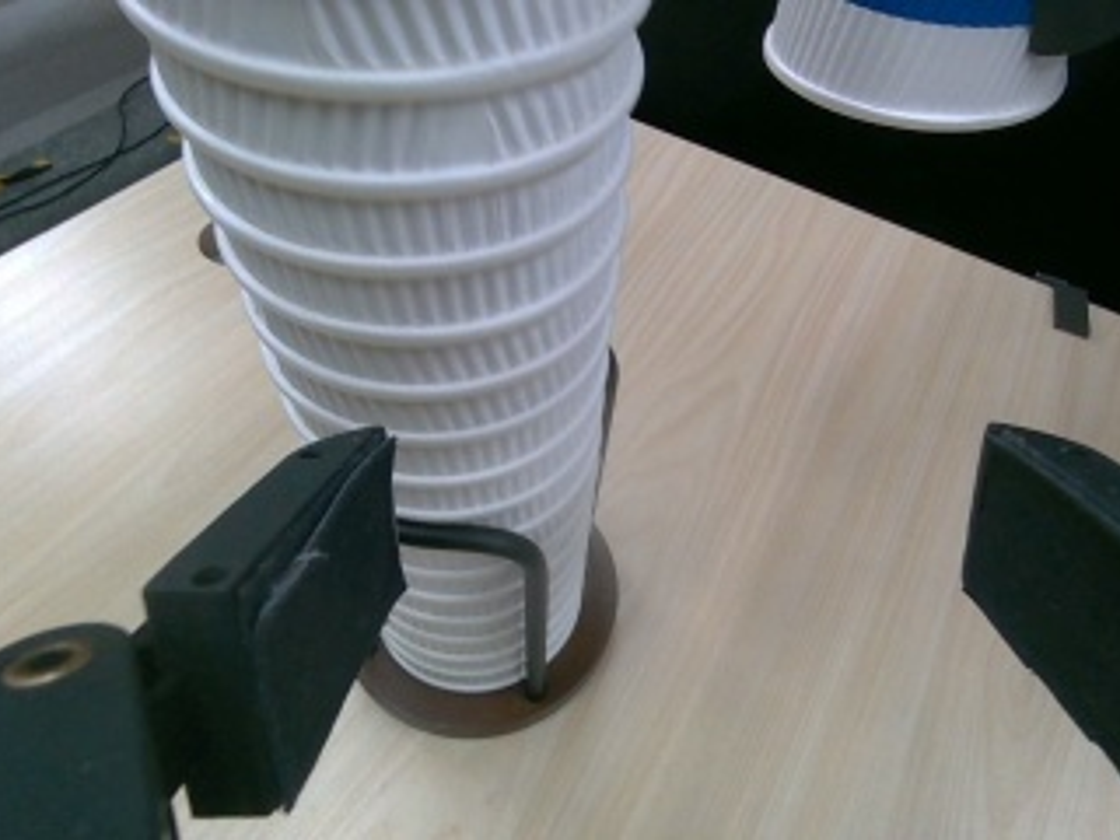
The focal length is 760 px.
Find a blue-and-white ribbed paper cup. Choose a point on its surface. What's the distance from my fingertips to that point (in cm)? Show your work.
Where the fingertips would meet: at (674, 470), depth: about 11.4 cm
Blue-and-white ribbed paper cup: at (922, 64), depth: about 17.8 cm
Forward = object depth - fingertip depth = 17.8 - 11.4 = 6.4 cm
Right of the fingertips: about 6.4 cm
Down from the fingertips: about -9.1 cm
Distance = sqrt(forward^2 + right^2 + down^2) = sqrt(6.4^2 + 6.4^2 + (-9.1)^2) = 12.8 cm
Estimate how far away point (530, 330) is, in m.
0.139
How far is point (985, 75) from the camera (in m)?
0.177
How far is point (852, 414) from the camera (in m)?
0.388
